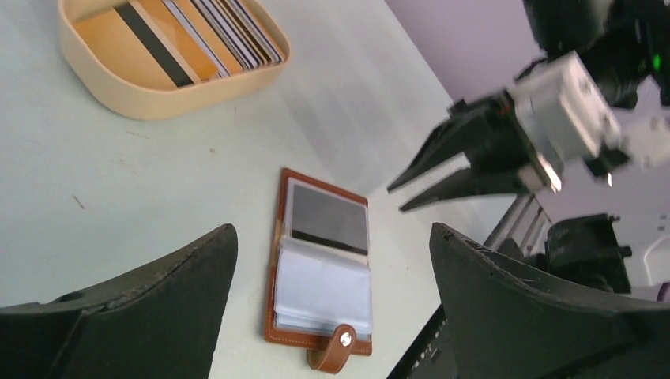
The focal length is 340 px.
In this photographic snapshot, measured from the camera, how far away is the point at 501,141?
0.24 m

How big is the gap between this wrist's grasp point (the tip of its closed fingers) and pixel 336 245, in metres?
0.17

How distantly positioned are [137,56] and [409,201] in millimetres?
254

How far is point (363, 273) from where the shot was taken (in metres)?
0.32

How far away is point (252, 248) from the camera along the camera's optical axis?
0.28 m

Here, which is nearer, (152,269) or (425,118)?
(152,269)

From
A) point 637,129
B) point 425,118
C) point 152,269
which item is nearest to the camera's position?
point 152,269

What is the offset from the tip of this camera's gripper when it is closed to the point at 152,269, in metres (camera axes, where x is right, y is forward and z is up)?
(-0.050, -0.056, -0.004)

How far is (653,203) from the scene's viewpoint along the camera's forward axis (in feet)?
1.91

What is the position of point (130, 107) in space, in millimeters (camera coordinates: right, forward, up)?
(-150, 246, 61)

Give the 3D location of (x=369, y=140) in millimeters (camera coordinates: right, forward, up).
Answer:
(42, 437, 64)

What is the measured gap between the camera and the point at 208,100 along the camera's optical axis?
295mm

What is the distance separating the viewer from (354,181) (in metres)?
0.39

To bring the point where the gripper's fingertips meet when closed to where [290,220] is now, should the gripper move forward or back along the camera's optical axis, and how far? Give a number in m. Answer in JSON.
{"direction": "forward", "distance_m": 0.146}

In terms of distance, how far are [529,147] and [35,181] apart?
1.038 ft

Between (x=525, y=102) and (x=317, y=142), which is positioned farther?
(x=317, y=142)

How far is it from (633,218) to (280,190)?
1.246 ft

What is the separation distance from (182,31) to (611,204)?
2.423 ft

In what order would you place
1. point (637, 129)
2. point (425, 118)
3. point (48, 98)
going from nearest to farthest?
1. point (637, 129)
2. point (48, 98)
3. point (425, 118)

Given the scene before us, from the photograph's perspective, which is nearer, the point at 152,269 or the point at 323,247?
the point at 152,269

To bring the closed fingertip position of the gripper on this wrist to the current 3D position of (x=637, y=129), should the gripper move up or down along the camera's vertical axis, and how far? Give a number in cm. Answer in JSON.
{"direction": "up", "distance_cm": 4.7}

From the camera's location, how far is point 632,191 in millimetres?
595

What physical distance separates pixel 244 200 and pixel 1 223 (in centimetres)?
14.9

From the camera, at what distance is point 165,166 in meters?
0.26

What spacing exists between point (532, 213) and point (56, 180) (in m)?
0.71

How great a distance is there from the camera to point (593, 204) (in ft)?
2.09

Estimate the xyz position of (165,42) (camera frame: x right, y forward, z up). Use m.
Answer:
(-0.138, 0.271, 0.120)
